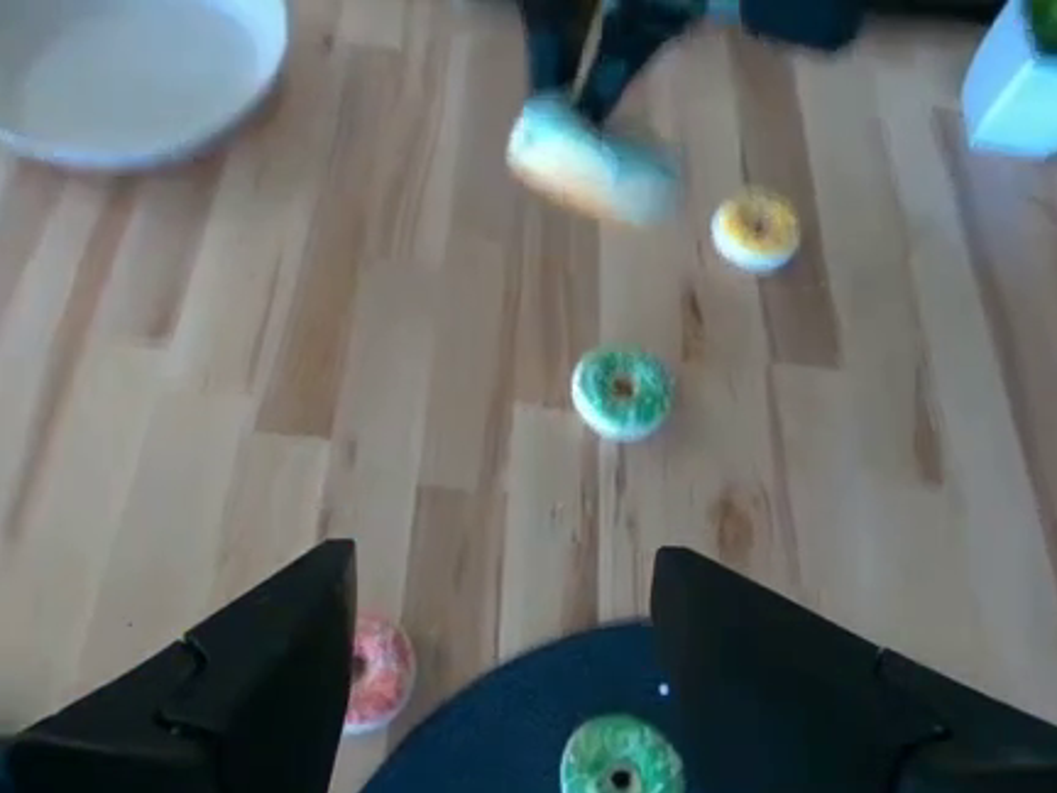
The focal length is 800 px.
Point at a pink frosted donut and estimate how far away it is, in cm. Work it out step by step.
Position in the image: (382, 649)
Edges: (375, 728), (387, 621)
Size in pixels = sqrt((387 - 375)^2 + (728 - 621)^2) = 108 px
True size: about 4.3 cm
Depth = focal length * true size / size in pixels = 800 * 4.3 / 108 = 31.9 cm
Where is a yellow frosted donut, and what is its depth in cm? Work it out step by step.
Position in the image: (752, 221)
Edges: (713, 232), (798, 232)
Size in pixels = 798 - 713 = 85 px
True size: about 4.7 cm
Depth = focal length * true size / size in pixels = 800 * 4.7 / 85 = 44.2 cm
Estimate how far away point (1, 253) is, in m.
0.427
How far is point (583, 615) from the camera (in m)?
0.354
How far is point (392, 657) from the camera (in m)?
0.327
